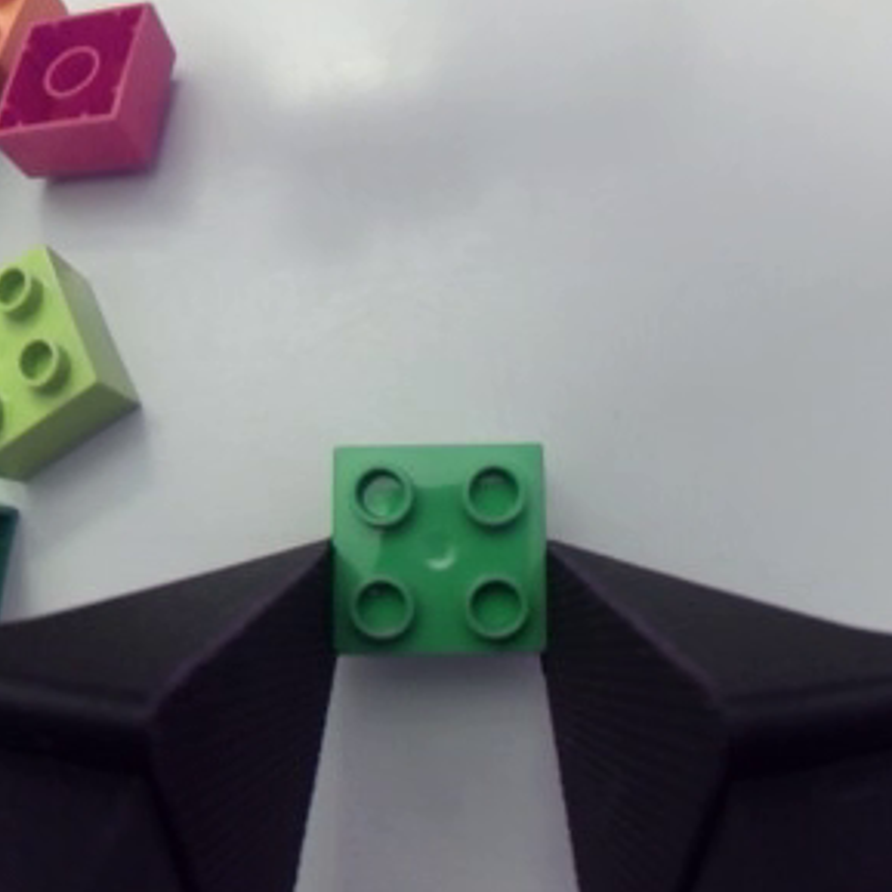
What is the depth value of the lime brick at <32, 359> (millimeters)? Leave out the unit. 108
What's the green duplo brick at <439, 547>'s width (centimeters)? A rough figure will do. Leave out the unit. 3
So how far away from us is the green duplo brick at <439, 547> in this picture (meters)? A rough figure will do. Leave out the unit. 0.10
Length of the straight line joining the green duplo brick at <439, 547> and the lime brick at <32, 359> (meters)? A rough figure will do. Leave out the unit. 0.08
